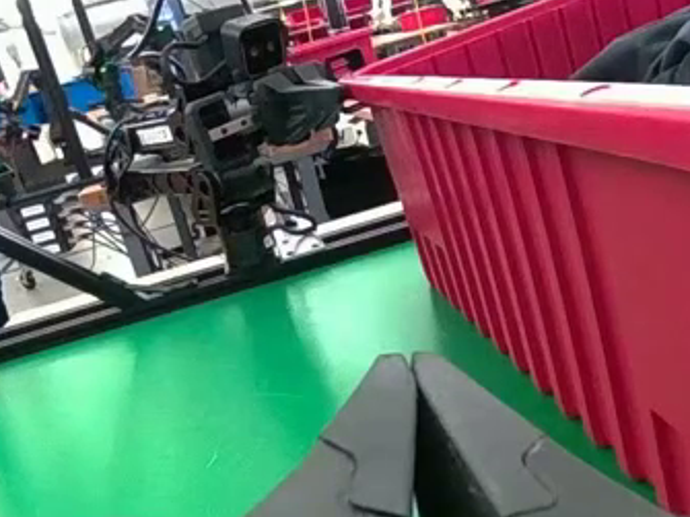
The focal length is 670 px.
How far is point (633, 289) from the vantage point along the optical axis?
0.858 ft

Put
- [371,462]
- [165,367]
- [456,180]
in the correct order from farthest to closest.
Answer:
[165,367]
[456,180]
[371,462]

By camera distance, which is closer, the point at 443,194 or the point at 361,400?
the point at 361,400

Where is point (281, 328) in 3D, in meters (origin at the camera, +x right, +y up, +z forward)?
(-0.063, -0.069, 0.648)

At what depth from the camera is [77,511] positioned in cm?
42.6

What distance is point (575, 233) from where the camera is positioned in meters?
0.29

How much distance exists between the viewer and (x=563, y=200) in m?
0.29

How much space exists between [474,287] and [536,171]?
18.6 centimetres

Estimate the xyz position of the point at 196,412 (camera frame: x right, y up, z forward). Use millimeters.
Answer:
(-117, -122, 519)

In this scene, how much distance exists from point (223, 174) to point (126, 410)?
0.890 feet

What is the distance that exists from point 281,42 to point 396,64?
0.369ft

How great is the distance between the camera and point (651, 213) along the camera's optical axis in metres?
0.23

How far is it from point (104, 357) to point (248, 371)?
21.3 cm

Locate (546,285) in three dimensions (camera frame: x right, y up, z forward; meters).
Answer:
(0.103, -0.014, 0.341)

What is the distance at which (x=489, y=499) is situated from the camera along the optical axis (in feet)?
0.21

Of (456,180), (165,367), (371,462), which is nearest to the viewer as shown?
(371,462)

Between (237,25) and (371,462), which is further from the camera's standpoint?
(237,25)

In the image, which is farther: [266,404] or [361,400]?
[266,404]

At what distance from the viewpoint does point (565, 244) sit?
0.30 metres

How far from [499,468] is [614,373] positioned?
0.846ft

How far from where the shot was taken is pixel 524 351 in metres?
0.42

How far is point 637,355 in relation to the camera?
0.28 metres

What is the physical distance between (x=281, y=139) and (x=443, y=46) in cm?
18.0
